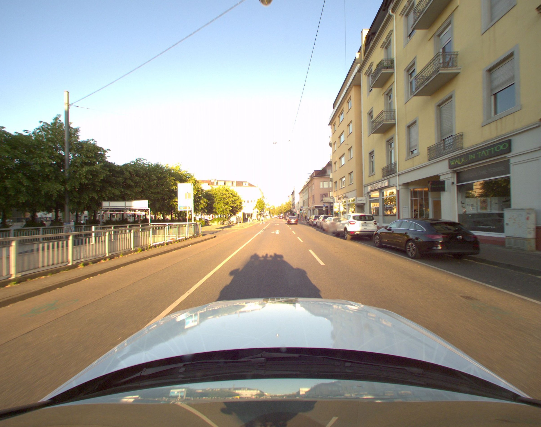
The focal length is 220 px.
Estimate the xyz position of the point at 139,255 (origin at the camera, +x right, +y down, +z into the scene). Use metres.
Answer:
(-5.15, 1.65, 8.83)

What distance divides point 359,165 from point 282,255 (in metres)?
21.0

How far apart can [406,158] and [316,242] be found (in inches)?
376

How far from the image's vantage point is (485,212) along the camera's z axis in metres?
10.8

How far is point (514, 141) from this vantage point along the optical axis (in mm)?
8132

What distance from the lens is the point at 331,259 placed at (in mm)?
7371

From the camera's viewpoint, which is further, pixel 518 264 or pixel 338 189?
pixel 338 189

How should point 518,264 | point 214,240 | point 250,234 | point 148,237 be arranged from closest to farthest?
point 518,264 → point 148,237 → point 214,240 → point 250,234

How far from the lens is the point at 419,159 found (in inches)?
546

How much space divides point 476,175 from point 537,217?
3.25m

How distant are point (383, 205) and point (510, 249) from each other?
1198 centimetres

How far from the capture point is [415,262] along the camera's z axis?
6.79 metres

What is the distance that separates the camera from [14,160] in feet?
45.9

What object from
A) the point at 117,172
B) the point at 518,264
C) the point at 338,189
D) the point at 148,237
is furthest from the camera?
the point at 338,189

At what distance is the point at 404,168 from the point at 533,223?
8797mm

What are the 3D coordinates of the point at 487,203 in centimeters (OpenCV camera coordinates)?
(1104, -50, 1072)

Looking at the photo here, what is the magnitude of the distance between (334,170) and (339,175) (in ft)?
10.9

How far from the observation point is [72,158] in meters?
16.7

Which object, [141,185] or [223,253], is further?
[141,185]

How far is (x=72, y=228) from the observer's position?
54.9ft

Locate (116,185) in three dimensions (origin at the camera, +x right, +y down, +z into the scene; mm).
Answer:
(-13679, -2482, 20000)

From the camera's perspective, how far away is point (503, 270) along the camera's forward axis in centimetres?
574

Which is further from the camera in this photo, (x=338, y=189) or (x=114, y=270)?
(x=338, y=189)
